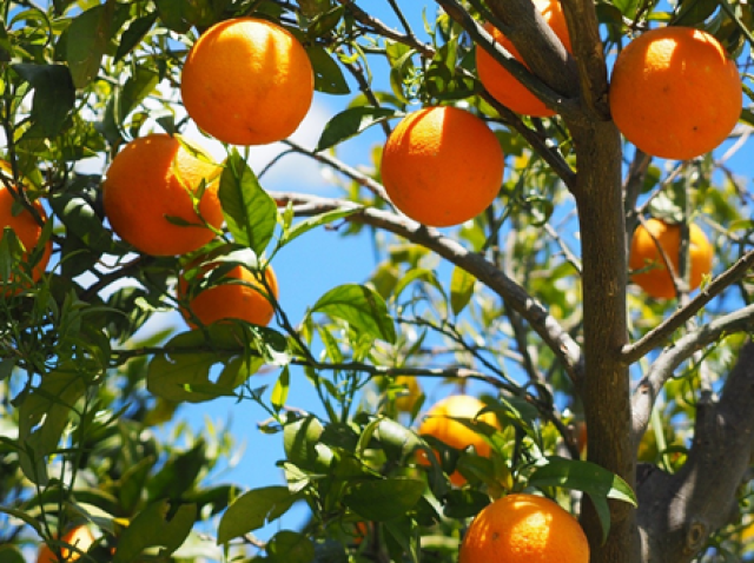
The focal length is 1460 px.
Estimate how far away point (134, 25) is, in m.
0.869
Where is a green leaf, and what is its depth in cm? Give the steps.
Position in the image: (586, 484)
Opposite edges: (541, 465), (635, 505)
Apparent size = √((635 − 541)² + (505 − 465)²) = 102 px
Physical size ≈ 6.2 cm
Depth = focal length × physical size / apparent size = 1460 × 6.2 / 102 = 88.7 cm
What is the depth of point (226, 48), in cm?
82.3
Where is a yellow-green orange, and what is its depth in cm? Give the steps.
Position in the image: (455, 428)
Opposite edges: (450, 481), (467, 395)
Apparent size = √((467 − 450)² + (481 − 395)²) = 88 px
Physical size ≈ 6.9 cm
Depth = focal length × physical size / apparent size = 1460 × 6.9 / 88 = 114.5 cm
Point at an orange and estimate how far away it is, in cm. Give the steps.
Position in the image: (675, 92)
Opposite edges: (627, 46), (723, 139)
Apparent size = √((723 − 627)² + (139 − 46)²) = 134 px
Physical size ≈ 7.5 cm
Depth = focal length × physical size / apparent size = 1460 × 7.5 / 134 = 81.7 cm
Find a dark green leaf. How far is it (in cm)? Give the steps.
Position in the image: (46, 419)
Opposite edges: (26, 476), (65, 371)
Apparent size = √((65 − 26)² + (476 − 371)²) = 112 px
Physical size ≈ 7.1 cm
Depth = focal length × physical size / apparent size = 1460 × 7.1 / 112 = 92.6 cm
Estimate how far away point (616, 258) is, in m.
0.895
